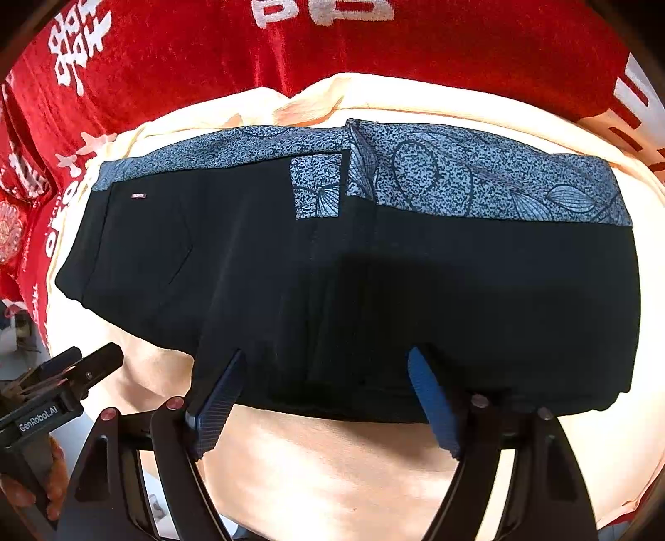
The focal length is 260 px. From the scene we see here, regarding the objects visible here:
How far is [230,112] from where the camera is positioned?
0.695ft

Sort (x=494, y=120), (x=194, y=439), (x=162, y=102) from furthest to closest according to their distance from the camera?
1. (x=162, y=102)
2. (x=494, y=120)
3. (x=194, y=439)

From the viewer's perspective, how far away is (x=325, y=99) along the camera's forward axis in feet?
0.653

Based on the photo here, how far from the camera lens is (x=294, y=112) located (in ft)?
0.663

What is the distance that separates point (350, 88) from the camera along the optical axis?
0.629ft

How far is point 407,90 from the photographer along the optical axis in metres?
0.180

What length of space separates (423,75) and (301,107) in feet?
0.398

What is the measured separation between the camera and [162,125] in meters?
0.243

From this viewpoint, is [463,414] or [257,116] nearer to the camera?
[463,414]

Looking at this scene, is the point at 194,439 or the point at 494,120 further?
the point at 494,120

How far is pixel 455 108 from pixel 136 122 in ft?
1.397

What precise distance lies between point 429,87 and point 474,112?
0.048 meters

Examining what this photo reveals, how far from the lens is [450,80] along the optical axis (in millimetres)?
161

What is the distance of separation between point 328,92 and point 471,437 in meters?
0.271

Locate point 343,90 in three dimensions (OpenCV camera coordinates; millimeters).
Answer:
(13, -183, 194)

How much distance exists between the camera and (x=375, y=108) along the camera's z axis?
7.68 inches

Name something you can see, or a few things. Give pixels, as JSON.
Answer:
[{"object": "pants", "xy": [333, 271]}, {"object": "band", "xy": [478, 187]}, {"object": "red blanket", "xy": [416, 54]}]

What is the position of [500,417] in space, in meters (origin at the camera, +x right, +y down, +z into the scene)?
(0.055, 0.043, 0.060)
